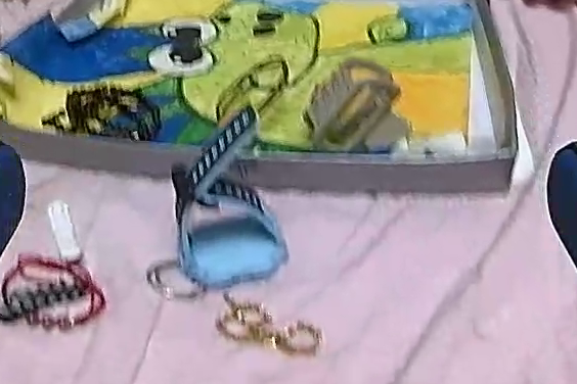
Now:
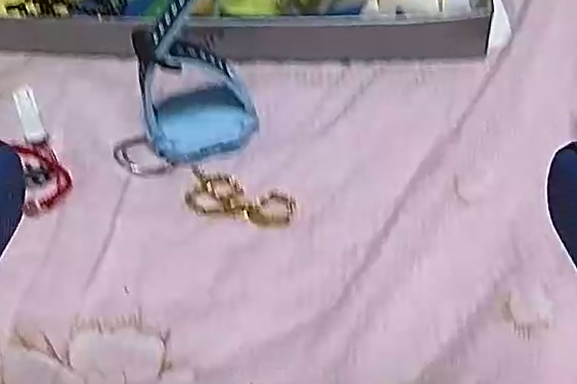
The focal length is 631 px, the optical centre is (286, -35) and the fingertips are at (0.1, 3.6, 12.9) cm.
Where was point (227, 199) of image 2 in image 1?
[256, 326]
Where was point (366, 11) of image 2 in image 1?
[396, 151]
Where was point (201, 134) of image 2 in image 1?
[232, 263]
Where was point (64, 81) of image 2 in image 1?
[99, 200]
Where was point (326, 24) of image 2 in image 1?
[357, 161]
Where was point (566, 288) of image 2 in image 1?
out of view
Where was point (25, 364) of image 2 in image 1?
out of view
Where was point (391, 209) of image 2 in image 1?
[412, 344]
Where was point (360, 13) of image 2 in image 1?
[390, 153]
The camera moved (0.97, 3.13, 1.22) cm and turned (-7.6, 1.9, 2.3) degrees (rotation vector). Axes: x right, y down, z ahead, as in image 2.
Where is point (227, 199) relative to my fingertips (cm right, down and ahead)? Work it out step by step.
Match in image 1: (256, 326)
Lens distortion: too large to triangulate
Estimated depth ~ 28.0 cm
Right of the camera ~ -2.7 cm
Down from the camera ~ 10.9 cm
Offset = (right, down, depth) - fingertips = (-2.7, 10.9, 28.0) - (0.1, 3.6, 12.9) = (-2.8, 7.3, 15.1) cm
Would closing now pinch that exact spot? no
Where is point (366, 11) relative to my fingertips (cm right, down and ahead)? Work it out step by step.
Match in image 1: (396, 151)
Lens distortion: too large to triangulate
Estimated depth ~ 33.8 cm
Right of the camera = (x - centre x) * depth / focal length = (366 - 286) * 33.8 / 631 = 4.3 cm
Down from the camera = (y - centre y) * depth / focal length = (11 - (-35)) * 33.8 / 631 = 2.5 cm
Offset = (right, down, depth) - fingertips = (4.3, 2.5, 33.8) - (0.1, 3.6, 12.9) = (4.2, -1.1, 20.9) cm
Would closing now pinch that exact spot? no
